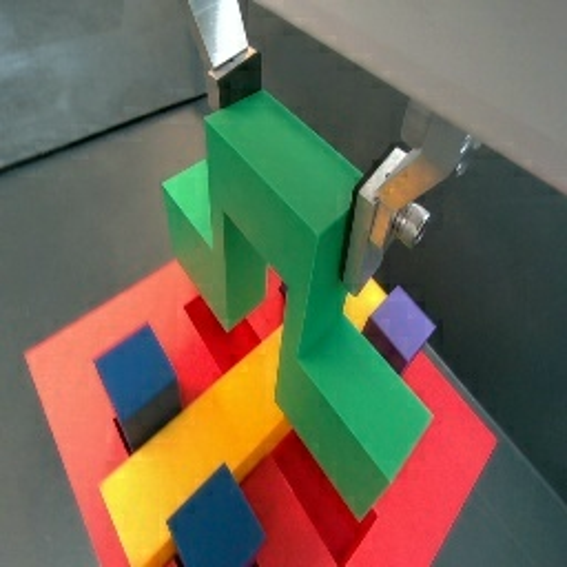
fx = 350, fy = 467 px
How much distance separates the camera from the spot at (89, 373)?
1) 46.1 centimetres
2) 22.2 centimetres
2) 22.2 centimetres
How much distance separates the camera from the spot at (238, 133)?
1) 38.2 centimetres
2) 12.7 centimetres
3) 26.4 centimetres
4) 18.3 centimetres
2) 12.7 centimetres
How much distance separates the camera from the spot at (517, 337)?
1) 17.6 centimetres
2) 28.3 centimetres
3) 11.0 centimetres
2) 28.3 centimetres
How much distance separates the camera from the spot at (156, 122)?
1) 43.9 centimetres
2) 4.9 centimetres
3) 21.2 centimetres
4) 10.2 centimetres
1) 43.9 centimetres
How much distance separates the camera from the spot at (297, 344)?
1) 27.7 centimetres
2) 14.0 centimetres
2) 14.0 centimetres
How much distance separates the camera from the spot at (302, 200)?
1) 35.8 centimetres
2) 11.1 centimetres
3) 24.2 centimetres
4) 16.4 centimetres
2) 11.1 centimetres
